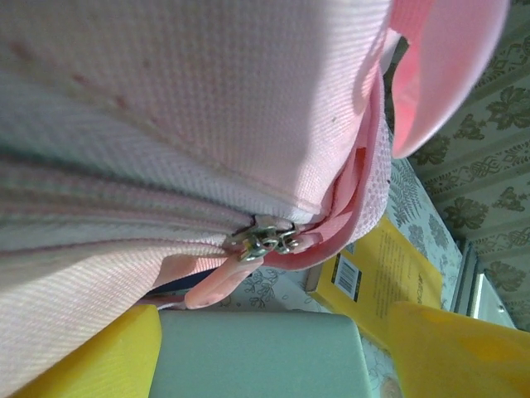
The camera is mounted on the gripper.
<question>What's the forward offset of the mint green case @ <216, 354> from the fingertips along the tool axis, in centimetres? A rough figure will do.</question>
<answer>Looks like 5 cm.</answer>
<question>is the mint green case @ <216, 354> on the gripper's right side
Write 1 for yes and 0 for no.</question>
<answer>0</answer>
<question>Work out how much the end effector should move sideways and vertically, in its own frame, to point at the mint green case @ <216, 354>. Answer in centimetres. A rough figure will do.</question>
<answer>It's 3 cm to the left and 7 cm down in the gripper's frame.</answer>
